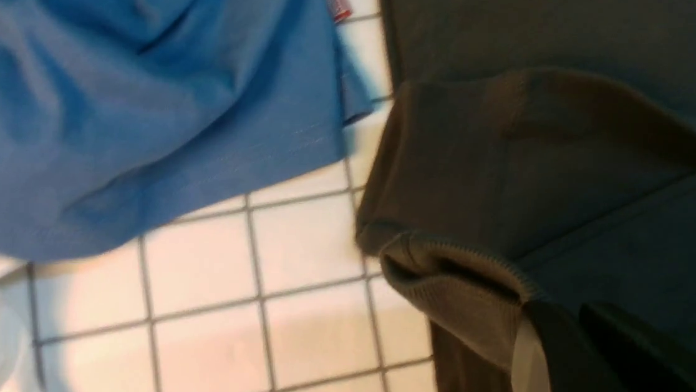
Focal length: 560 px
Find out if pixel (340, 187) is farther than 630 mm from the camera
No
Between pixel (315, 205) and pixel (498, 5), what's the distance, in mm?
134 mm
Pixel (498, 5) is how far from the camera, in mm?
280 mm
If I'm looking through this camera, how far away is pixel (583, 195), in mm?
271 mm
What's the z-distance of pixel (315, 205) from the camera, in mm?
261 mm
